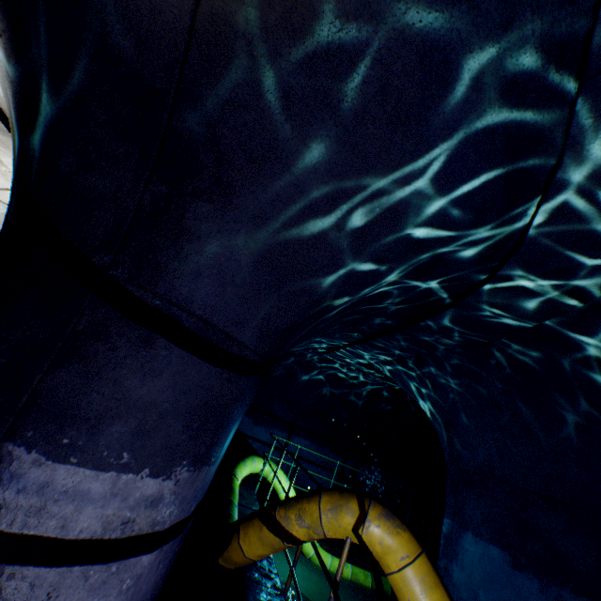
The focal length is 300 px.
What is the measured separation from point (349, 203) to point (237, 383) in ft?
5.05

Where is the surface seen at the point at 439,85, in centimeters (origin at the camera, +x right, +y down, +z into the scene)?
(71, -111, 155)

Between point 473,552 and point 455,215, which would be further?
point 473,552

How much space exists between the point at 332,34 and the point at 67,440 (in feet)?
7.88

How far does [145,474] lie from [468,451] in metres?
5.95

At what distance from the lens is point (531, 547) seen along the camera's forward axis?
4238mm

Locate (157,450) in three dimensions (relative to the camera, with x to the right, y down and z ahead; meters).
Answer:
(-0.88, 0.92, 1.84)

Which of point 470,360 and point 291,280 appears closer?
point 291,280

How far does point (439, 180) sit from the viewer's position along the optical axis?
1975 mm

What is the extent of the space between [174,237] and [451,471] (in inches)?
269

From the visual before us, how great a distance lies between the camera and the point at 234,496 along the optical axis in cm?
508

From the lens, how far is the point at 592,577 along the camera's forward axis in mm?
3506

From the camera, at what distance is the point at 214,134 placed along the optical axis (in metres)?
1.63

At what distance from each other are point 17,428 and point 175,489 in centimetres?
99

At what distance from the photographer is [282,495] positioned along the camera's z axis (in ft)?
23.7

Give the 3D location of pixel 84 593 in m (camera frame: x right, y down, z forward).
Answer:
(-1.17, 1.58, 1.62)

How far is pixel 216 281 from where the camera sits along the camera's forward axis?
1901 millimetres

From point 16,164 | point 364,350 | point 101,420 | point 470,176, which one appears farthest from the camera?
point 364,350

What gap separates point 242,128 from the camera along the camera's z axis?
1.61 m

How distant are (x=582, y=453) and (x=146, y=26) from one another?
590cm

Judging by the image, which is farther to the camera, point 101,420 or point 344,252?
point 344,252

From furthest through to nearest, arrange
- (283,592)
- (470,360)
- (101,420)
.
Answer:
(470,360) > (283,592) > (101,420)

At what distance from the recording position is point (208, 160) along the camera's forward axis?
167 cm
